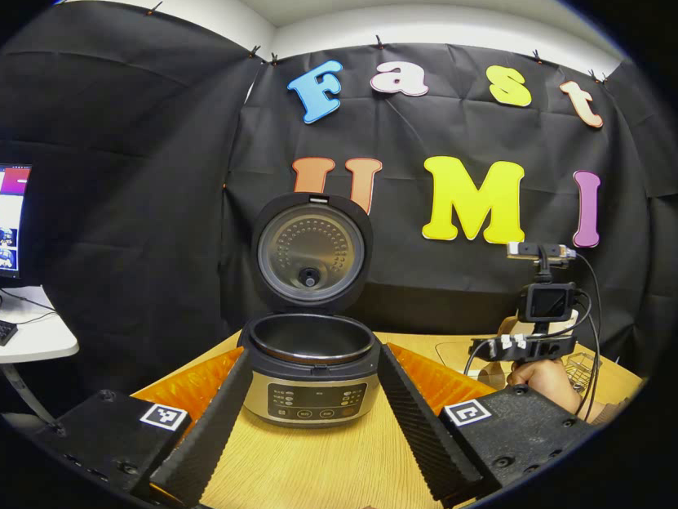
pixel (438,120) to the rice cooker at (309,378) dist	85.9 cm
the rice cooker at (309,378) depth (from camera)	25.2 cm
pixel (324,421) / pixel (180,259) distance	74.7 cm
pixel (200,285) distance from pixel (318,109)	86.4 cm
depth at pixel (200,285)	82.5 cm
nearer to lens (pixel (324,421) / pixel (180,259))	pixel (324,421)
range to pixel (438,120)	69.4 cm
